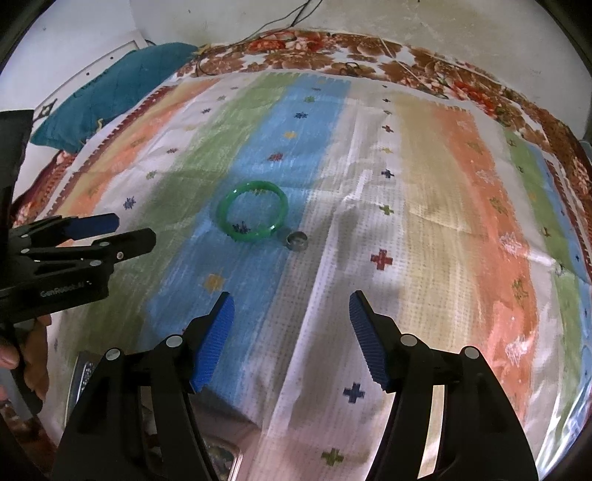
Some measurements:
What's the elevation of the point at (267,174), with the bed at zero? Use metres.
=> 0.000
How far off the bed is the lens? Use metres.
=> 0.182
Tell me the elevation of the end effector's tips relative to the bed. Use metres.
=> 0.052
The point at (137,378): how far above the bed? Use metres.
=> 0.113
